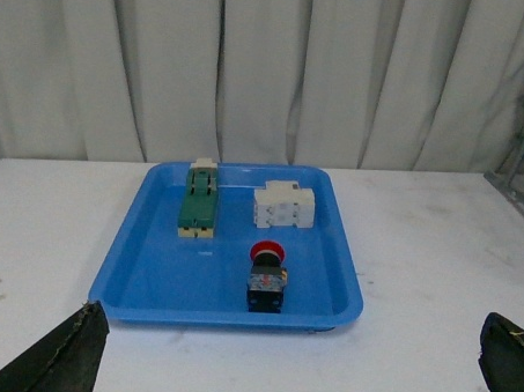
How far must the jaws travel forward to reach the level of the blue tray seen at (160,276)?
Around 33.3 centimeters to go.
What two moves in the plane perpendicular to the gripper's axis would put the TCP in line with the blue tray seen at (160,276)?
You'd move 10.1 centimeters left and 25.2 centimeters down.
